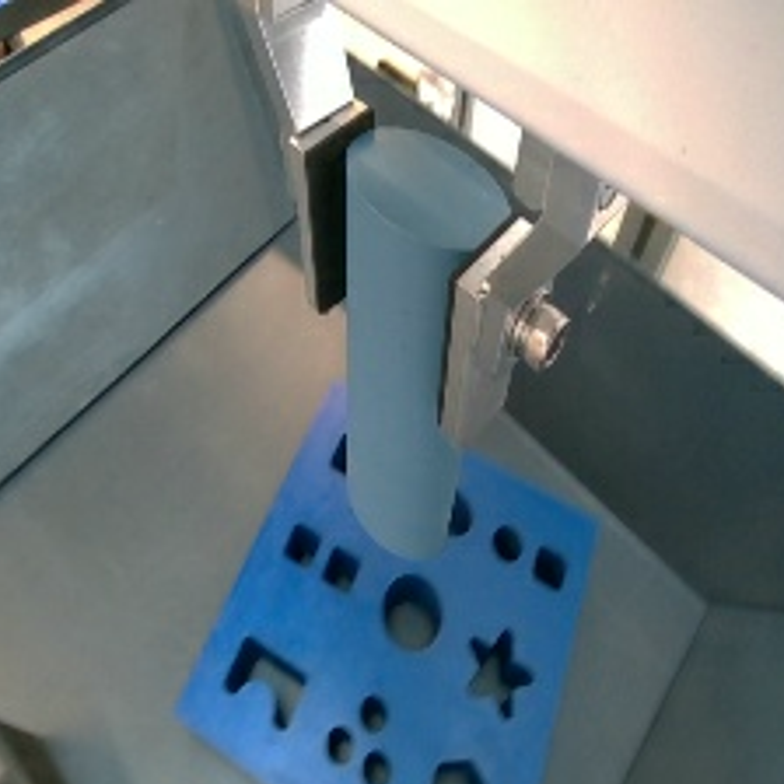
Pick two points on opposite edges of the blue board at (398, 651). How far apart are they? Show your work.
True size ≈ 22.8 cm
Opposite edges: (242, 573), (552, 728)
Size in pixels = √((552 − 242)² + (728 − 573)²) = 347 px
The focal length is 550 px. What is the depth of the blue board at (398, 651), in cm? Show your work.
Depth = focal length × true size ÷ size in pixels = 550 × 22.8 ÷ 347 = 36.1 cm
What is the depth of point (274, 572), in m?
0.40
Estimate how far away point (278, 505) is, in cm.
41.9
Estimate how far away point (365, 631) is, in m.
0.38
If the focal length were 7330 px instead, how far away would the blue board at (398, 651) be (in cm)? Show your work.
Depth = focal length × true size ÷ size in pixels = 7330 × 22.8 ÷ 347 = 481.6 cm
